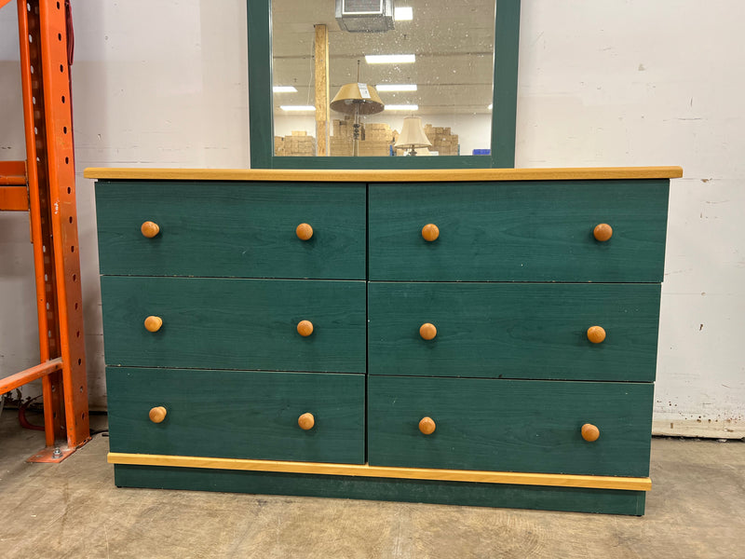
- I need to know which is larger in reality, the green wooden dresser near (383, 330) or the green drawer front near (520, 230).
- the green wooden dresser
